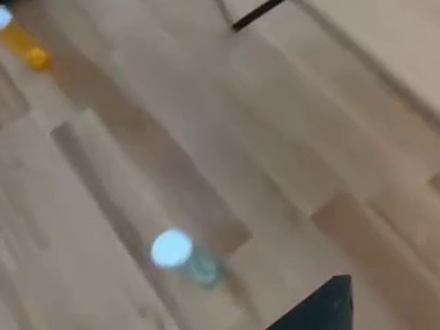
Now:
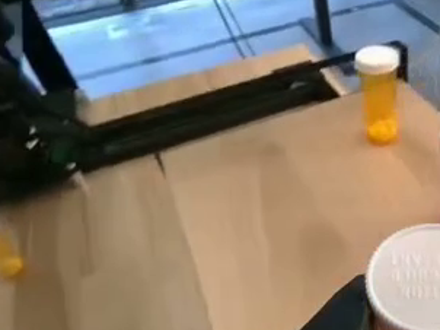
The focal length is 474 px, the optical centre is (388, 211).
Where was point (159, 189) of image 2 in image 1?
out of view
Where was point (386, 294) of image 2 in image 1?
moved
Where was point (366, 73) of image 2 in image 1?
out of view
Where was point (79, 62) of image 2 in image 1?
out of view
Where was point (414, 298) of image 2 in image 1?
out of view
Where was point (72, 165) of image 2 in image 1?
out of view
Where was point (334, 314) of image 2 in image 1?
on the gripper
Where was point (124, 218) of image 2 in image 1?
out of view
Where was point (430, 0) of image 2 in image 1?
out of view
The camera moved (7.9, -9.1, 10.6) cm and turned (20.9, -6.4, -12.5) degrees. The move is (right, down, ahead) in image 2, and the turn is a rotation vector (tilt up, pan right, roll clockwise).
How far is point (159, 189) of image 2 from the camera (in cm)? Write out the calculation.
In image 1: out of view, so can't triangulate
Estimated depth ≈ 53.6 cm
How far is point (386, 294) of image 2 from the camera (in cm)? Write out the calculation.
In image 1: it moved, so can't triangulate
Estimated depth ≈ 8.3 cm
